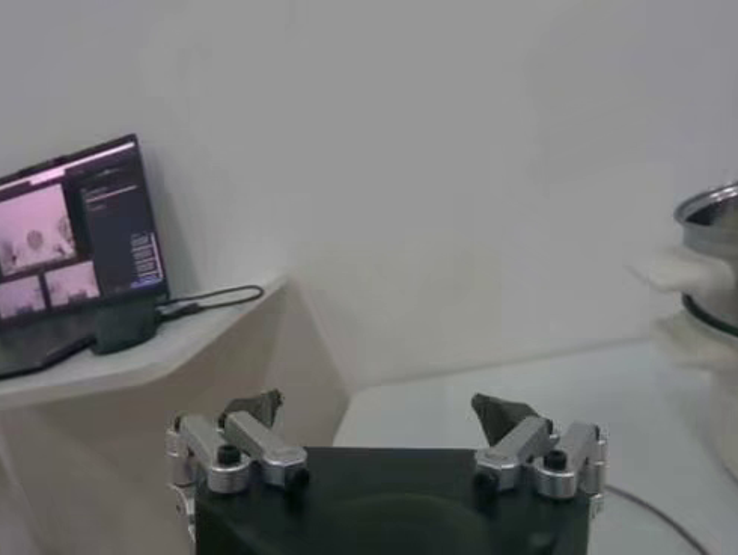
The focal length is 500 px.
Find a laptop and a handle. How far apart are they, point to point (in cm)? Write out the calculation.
Laptop: at (60, 223), depth ≈ 77.6 cm
Handle: at (693, 349), depth ≈ 36.2 cm
Difference in the image plane ≈ 73.0 cm
Depth difference = 77.6 - 36.2 = 41.4 cm
Straight-line distance = √(difference in the image plane² + depth difference²) = √(73.0² + 41.4²) = 83.9 cm
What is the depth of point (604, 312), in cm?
68.4
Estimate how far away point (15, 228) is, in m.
0.796
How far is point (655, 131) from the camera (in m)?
0.628
